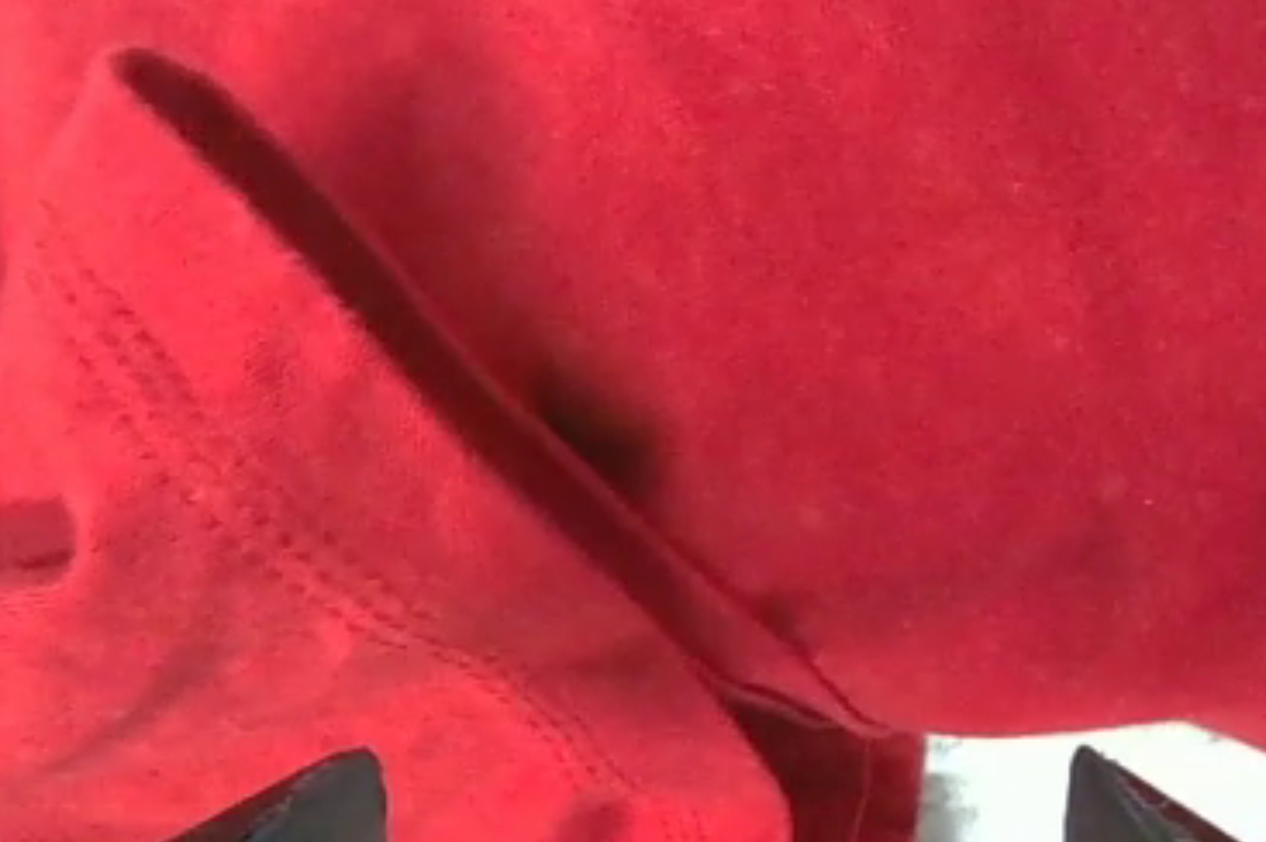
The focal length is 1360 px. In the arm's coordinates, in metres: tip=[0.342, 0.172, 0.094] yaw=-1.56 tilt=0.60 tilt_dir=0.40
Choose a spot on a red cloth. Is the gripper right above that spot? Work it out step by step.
Red cloth: at (626, 315)
Going straight down, the gripper lands at: (792, 681)
Offset right in the image ≈ -0.015 m
Offset up in the image ≈ 0.049 m
Image right, in the arm's axes = (cos(yaw), sin(yaw)) = (cos(-1.56), sin(-1.56)) = (0.011, -1.000)
Image up, in the arm's axes = (-sin(yaw), cos(yaw)) = (1.000, 0.011)
Move = offset right * image right + offset up * image up = -0.015 * (0.011, -1.000) + 0.049 * (1.000, 0.011) = (0.049, 0.016) m
Goal = tip + move = (0.342, 0.172) + (0.049, 0.016) = (0.391, 0.188) m
Length of the move = sqrt(0.049^2 + 0.016^2) = 0.052 m
Lined up (within 0.02 m)? 0.052 >= 0.02, so no
